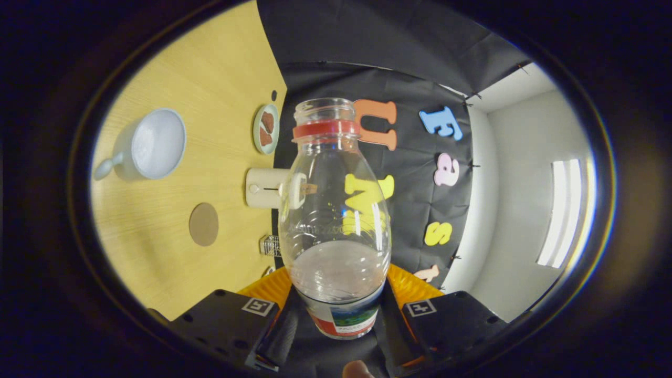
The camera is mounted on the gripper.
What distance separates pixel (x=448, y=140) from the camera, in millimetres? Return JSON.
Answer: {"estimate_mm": 1021}
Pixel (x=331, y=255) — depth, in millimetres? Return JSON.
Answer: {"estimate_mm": 84}
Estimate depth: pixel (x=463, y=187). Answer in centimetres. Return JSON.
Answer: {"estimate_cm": 109.9}
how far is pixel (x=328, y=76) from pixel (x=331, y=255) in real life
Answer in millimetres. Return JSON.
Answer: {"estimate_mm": 1090}
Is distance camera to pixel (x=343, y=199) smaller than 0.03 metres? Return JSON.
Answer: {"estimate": false}
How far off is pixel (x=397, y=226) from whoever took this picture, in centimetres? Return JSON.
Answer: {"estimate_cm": 97.3}
